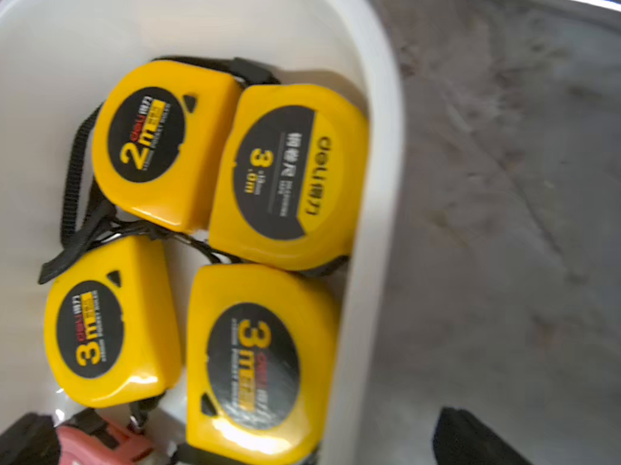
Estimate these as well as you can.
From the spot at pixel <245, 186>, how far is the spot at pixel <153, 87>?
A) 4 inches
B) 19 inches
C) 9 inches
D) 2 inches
D
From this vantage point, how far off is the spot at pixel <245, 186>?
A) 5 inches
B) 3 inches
A
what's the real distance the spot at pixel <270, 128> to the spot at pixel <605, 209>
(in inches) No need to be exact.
4 inches.
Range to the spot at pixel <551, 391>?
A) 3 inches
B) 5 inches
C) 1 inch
B
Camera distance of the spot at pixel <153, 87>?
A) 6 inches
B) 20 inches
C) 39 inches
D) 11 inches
A
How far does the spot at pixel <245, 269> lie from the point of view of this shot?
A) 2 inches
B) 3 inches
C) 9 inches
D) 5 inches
D
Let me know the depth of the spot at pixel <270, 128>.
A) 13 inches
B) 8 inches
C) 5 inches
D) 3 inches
C
